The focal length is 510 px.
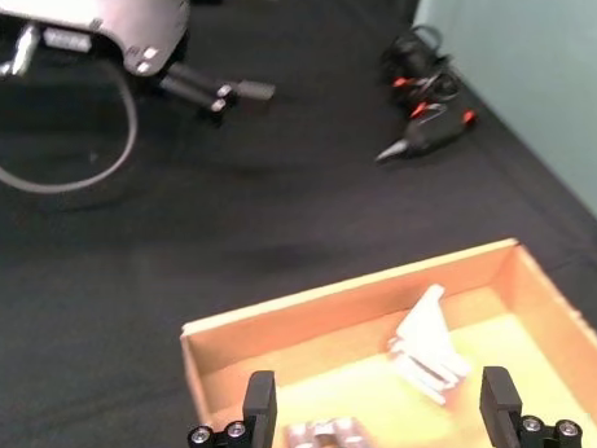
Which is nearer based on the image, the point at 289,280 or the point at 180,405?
the point at 180,405

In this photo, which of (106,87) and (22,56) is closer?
(22,56)

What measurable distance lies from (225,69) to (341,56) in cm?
12.1

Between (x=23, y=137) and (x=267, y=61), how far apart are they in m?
0.22

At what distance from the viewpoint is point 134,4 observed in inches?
10.92

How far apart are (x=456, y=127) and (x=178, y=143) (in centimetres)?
22.6

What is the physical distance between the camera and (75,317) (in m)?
0.28

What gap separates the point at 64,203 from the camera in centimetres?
33.2

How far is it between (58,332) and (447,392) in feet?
0.68

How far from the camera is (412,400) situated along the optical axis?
270mm

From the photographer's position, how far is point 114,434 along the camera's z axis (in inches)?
9.53

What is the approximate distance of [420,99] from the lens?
0.42 m

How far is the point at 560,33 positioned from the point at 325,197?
556 mm

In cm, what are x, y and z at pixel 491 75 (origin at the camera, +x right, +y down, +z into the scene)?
(33.6, -25.9, 85.5)

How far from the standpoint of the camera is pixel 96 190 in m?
0.34

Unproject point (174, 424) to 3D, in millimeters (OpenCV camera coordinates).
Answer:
(-58, 94, 248)

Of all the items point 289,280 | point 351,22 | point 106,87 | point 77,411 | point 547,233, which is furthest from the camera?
point 351,22

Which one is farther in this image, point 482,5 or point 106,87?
point 482,5

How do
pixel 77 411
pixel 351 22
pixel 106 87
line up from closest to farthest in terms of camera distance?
pixel 77 411 < pixel 106 87 < pixel 351 22

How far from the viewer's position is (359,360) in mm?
281

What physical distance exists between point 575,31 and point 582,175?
0.671 feet

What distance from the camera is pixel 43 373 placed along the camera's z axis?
258 millimetres

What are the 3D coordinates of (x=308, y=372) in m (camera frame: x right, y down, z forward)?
(0.006, 0.078, 0.273)
